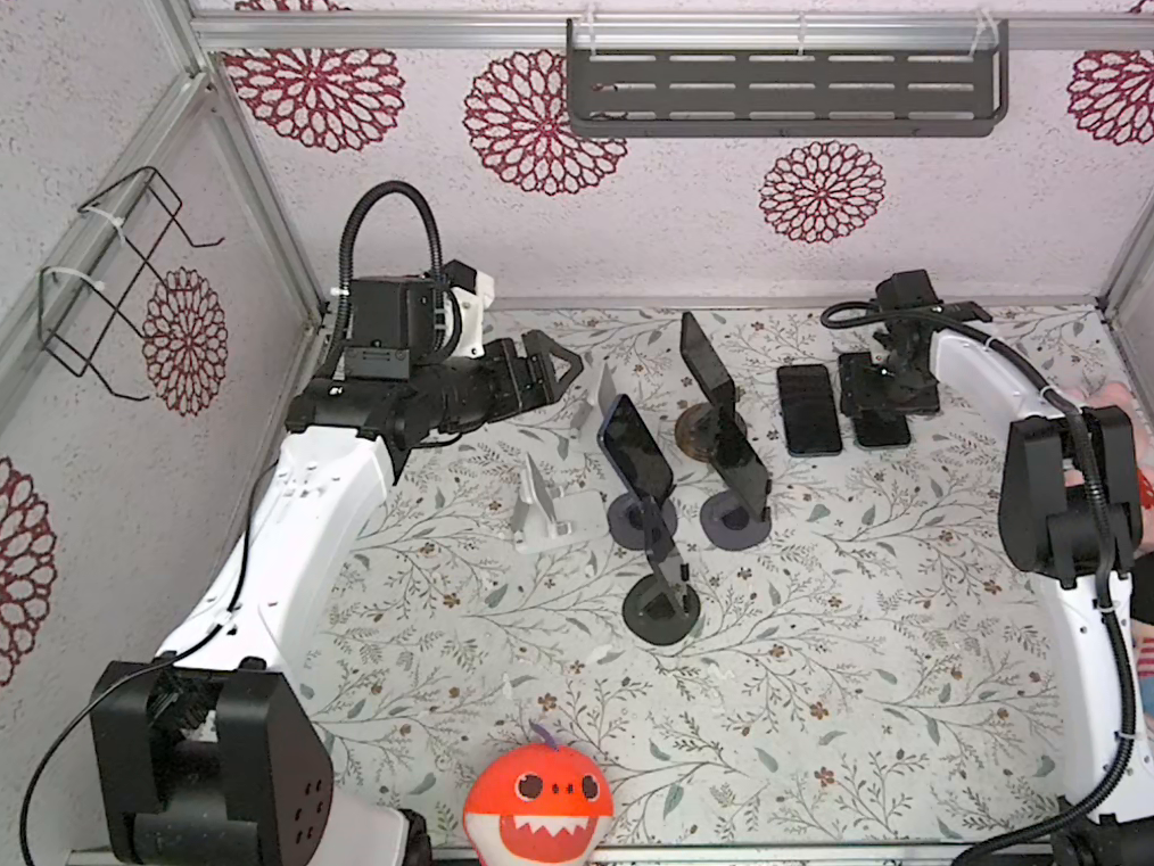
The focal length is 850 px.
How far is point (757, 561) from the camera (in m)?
0.976
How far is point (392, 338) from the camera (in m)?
0.632
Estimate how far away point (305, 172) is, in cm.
110.8
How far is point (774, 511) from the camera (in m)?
1.016
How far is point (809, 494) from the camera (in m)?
1.037
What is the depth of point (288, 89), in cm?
101.8
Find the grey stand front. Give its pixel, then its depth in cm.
(658, 610), 91.4 cm
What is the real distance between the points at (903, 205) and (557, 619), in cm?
71.4
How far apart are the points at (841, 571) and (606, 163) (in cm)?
59.5
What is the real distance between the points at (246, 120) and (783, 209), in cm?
69.5
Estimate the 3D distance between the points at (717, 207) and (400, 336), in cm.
63.2
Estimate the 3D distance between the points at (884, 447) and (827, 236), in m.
0.328
